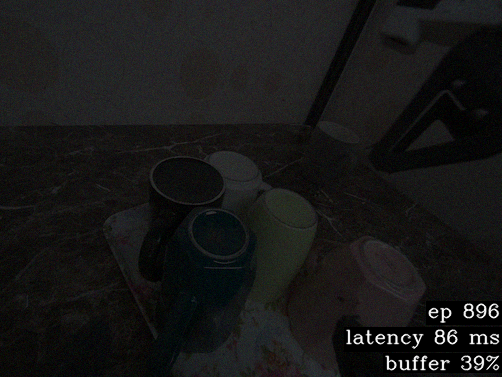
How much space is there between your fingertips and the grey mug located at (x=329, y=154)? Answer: 416 mm
